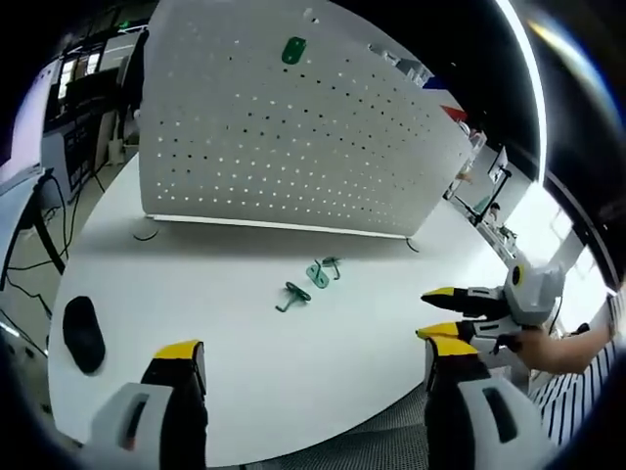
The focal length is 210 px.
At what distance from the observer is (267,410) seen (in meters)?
0.174

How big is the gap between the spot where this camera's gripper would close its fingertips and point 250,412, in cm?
15.7

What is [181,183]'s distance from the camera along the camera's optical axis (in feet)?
0.906

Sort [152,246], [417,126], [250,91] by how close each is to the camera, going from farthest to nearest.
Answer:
[417,126], [152,246], [250,91]

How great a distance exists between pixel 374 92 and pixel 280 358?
41.9 centimetres

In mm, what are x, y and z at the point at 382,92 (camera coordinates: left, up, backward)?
(-116, 254, -264)

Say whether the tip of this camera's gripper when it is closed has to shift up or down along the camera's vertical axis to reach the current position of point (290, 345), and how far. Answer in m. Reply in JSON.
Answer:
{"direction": "down", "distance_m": 0.083}

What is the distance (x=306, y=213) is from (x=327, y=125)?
183 mm

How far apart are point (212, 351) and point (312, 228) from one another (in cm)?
32.1

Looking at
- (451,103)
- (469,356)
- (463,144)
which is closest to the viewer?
(469,356)

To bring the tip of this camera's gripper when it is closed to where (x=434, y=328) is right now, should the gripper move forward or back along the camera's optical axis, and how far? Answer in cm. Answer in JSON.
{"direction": "forward", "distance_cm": 6.3}

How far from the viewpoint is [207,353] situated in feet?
0.646

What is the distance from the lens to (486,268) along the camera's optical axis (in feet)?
2.783

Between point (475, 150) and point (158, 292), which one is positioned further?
point (475, 150)

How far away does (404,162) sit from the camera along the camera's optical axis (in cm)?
39.0

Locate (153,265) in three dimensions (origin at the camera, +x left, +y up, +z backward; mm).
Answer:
(241, -32, -240)

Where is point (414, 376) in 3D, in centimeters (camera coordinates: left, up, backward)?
(-17.1, -22.4, -26.8)

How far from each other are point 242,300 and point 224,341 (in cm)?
6.8

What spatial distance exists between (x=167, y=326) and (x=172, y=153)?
9.61 inches

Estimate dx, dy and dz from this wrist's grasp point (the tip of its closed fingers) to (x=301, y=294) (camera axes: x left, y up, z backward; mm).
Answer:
(15, -24, -178)

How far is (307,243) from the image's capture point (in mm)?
418

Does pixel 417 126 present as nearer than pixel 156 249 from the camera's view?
No

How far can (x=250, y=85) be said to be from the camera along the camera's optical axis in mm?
209

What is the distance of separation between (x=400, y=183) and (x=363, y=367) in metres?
0.388

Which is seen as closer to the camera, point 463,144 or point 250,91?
point 250,91

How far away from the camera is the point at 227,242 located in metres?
0.336

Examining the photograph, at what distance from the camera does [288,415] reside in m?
0.177
